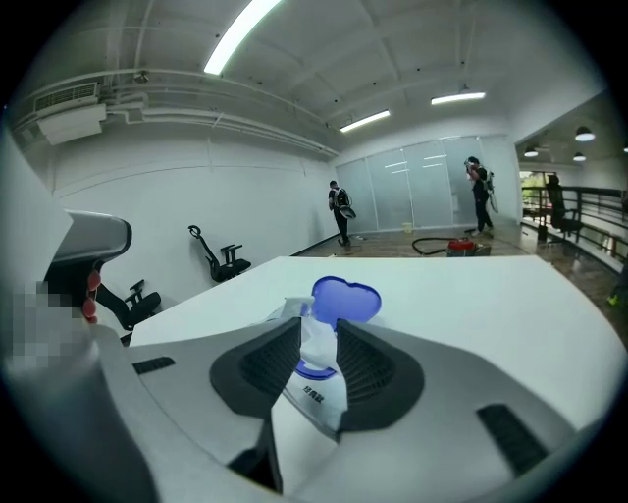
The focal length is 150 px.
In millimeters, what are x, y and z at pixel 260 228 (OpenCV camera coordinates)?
(-1032, -382, 2669)

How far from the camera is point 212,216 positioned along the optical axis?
2004mm

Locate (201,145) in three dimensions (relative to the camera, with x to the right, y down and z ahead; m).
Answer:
(-1.842, -1.663, 1.758)

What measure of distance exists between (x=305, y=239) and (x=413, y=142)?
376.7 centimetres

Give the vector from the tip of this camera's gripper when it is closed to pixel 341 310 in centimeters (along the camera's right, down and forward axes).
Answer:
(4.0, 2.5, 7.0)

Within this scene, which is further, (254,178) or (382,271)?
(254,178)

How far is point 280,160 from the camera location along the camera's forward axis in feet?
9.91

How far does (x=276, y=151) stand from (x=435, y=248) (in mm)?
3703

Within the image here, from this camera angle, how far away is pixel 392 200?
12.077 ft

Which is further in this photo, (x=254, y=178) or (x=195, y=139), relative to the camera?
(x=254, y=178)

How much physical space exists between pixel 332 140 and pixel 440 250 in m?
4.32

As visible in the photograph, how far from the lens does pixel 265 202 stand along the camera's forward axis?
9.036ft

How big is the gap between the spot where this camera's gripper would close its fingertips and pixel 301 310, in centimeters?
7.7

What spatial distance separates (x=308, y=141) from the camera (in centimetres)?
299.9

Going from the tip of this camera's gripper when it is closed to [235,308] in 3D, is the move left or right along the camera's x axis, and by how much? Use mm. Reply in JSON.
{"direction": "left", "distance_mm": 168}

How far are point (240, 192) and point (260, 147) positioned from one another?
3.693 ft

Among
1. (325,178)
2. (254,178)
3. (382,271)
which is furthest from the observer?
(325,178)

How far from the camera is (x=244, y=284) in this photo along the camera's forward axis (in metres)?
0.42

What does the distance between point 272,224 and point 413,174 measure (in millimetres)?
3685

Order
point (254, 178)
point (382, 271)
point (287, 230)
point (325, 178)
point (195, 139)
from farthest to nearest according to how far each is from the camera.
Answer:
point (325, 178) > point (287, 230) > point (254, 178) > point (195, 139) > point (382, 271)

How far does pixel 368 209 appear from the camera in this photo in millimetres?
4154

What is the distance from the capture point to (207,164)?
1881 mm

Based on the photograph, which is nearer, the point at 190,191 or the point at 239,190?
the point at 190,191

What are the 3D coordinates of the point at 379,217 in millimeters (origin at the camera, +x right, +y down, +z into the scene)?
(1825, -897, 4026)

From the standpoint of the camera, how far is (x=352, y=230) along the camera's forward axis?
4631 mm

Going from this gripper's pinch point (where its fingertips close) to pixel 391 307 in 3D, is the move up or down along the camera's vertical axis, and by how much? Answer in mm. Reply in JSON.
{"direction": "down", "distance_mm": 36}

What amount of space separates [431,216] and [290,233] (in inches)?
139.85
